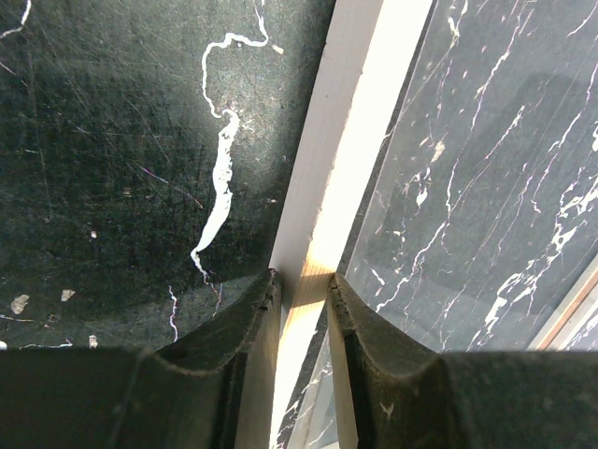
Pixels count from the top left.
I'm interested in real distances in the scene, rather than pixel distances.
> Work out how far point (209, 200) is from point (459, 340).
24.1 centimetres
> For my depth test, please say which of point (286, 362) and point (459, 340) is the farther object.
point (459, 340)
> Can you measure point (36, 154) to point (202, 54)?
4.6 centimetres
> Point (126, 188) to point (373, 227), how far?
10.0 centimetres
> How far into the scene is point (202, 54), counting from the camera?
10.2 centimetres
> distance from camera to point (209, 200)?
12.7 centimetres
